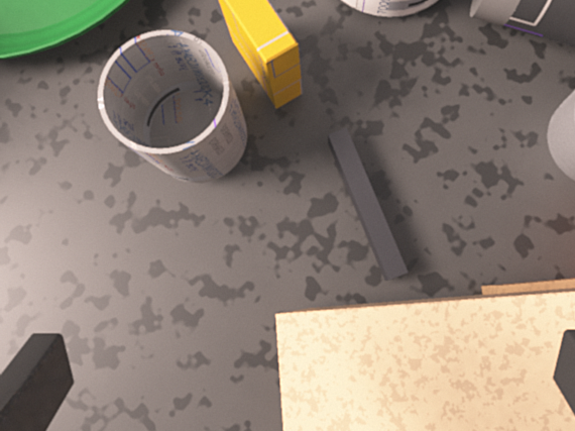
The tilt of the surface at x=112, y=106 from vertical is 0 deg.
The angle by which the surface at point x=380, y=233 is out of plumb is 90 deg.
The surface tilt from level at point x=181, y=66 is 89 deg.
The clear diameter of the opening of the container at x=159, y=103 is 4 cm.
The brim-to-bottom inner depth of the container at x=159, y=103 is 5 cm.
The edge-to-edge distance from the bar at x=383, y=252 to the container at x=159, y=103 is 4 cm.
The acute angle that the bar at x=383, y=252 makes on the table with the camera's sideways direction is 69 deg.
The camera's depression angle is 81 deg.
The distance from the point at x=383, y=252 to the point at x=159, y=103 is 12 cm.
